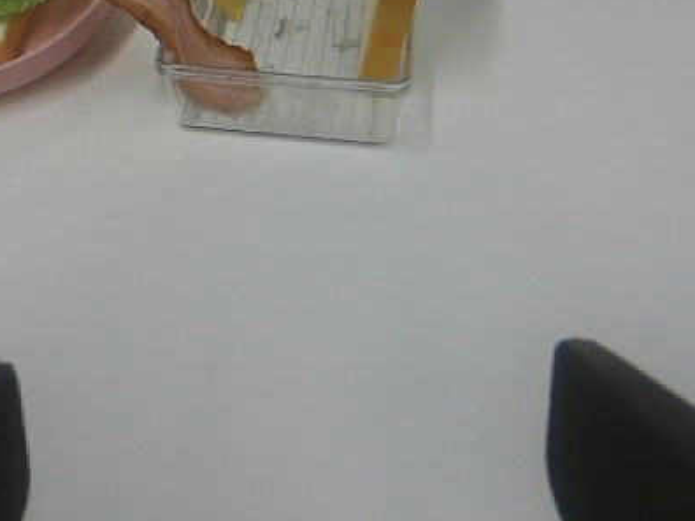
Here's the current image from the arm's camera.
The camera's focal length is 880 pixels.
<question>What's the distance to the spot at (x=316, y=318) from the camera position? Tell me briefly.</question>
<answer>Approximately 41.2 cm.</answer>
<question>What's the distance to the spot at (x=46, y=6) from the camera position? Tell me briefly.</question>
<answer>Approximately 51.1 cm.</answer>
<question>What's the distance to the spot at (x=544, y=374) from the camera position? Tell me briefly.</question>
<answer>Approximately 40.2 cm.</answer>
<question>What's the distance to the spot at (x=566, y=57) from the camera position? Tell me briefly.</question>
<answer>Approximately 52.4 cm.</answer>
<question>What's the distance to the spot at (x=51, y=276) from the camera position? Tell me briefly.</question>
<answer>Approximately 41.7 cm.</answer>
<question>What's the distance to the spot at (x=183, y=249) from the camera position? Tell me briefly.</question>
<answer>Approximately 43.0 cm.</answer>
